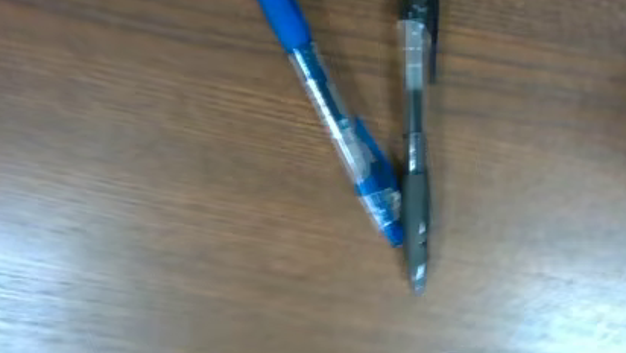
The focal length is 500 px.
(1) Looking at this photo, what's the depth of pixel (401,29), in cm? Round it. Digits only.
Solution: 18
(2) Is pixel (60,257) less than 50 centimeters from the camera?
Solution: Yes.
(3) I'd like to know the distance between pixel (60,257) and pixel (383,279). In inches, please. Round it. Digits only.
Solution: 6
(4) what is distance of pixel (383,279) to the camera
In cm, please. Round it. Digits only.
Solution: 21
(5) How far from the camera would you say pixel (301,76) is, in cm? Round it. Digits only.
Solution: 19
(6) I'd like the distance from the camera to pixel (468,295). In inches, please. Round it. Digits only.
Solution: 8
